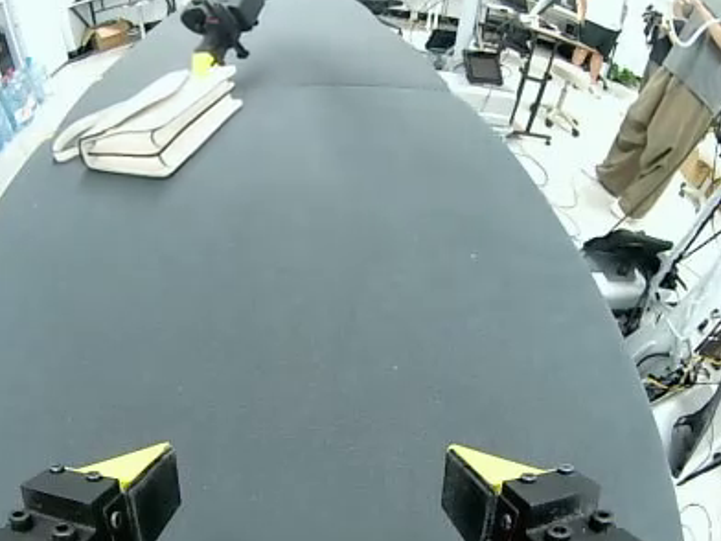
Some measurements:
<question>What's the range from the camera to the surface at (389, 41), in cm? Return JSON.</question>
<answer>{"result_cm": 83.2}</answer>
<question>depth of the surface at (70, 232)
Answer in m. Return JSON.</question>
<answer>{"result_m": 0.323}</answer>
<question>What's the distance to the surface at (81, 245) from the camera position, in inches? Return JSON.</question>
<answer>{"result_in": 12.3}</answer>
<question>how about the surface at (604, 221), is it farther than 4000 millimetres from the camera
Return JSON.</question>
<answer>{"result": false}</answer>
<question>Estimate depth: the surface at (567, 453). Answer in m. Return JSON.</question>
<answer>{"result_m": 0.228}</answer>
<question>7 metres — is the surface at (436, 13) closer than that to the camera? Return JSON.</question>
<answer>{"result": true}</answer>
